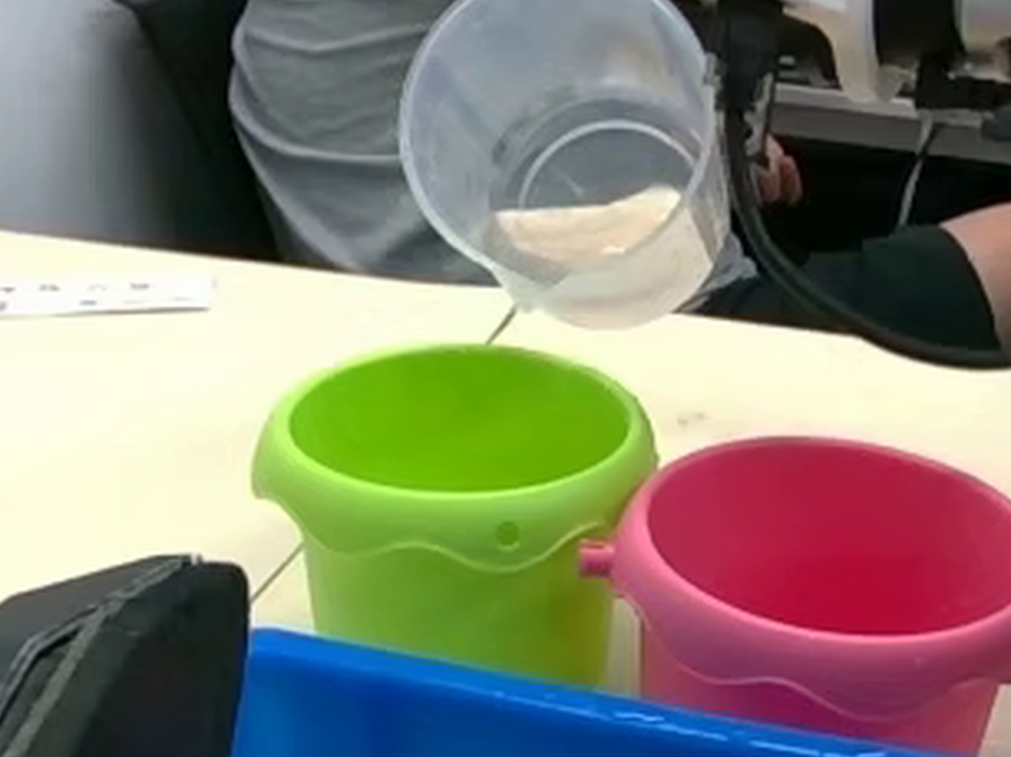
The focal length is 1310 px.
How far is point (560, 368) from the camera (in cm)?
40.0
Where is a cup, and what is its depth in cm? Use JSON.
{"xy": [569, 130], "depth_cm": 38.8}
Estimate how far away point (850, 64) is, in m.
0.351
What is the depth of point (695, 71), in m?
0.352
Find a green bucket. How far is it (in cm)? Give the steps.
Location: (457, 504)
Opposite edges: (252, 457), (609, 528)
Apparent size = sqrt((609 - 252)**2 + (528 - 457)**2) = 364 px
Actual size ~ 10.2 cm
Distance from the camera = focal length * actual size / apparent size = 1310 * 10.2 / 364 = 36.7 cm
